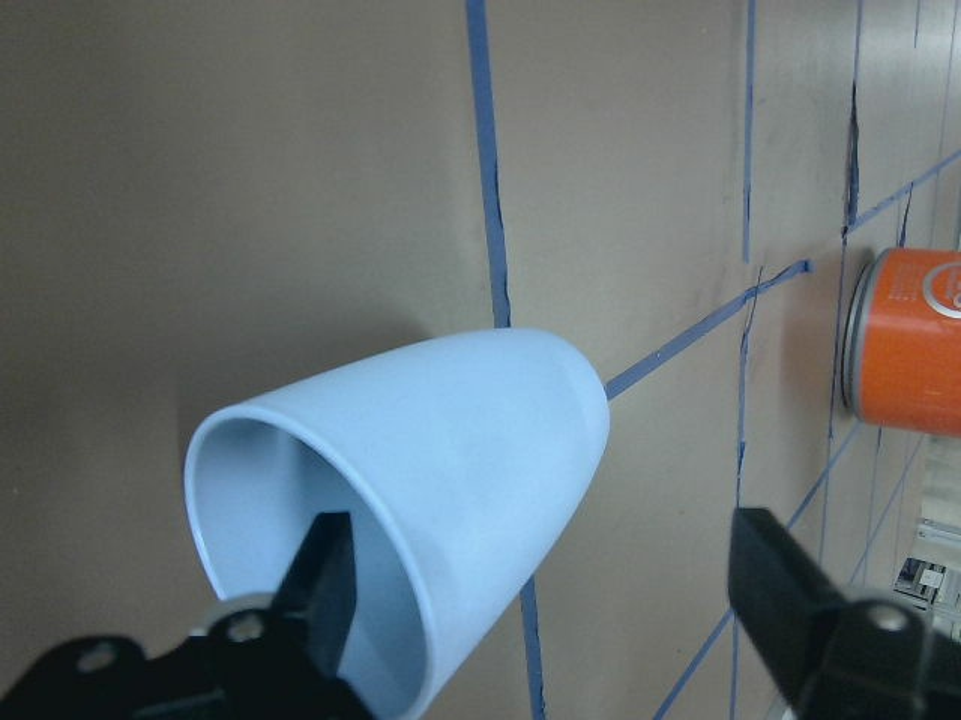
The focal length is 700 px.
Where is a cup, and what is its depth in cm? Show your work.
Pixel: (458, 443)
Edges: (286, 387), (530, 574)
Span in pixels = √((530 - 286)² + (574 - 387)²) = 307 px
Actual span ≈ 7.2 cm
Distance from the camera = focal length × actual span / span in pixels = 700 × 7.2 / 307 = 16.4 cm
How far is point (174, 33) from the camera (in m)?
0.156
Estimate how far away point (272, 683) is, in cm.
8.7
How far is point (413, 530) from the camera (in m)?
0.132
